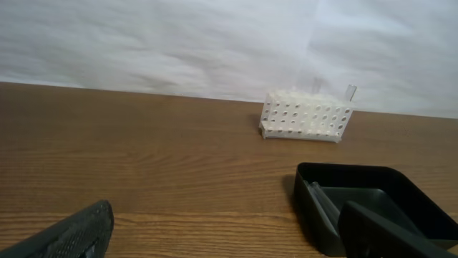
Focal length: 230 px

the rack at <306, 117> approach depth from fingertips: 375 millimeters
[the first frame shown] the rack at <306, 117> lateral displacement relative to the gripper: right by 159 millimeters
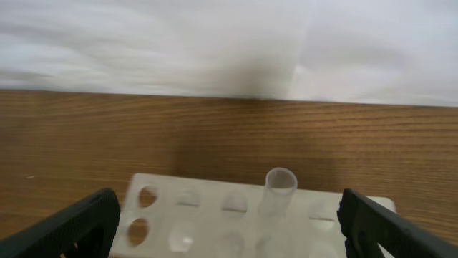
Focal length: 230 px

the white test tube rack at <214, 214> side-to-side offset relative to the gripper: left by 12 millimeters
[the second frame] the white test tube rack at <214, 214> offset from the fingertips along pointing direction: 31 millimeters
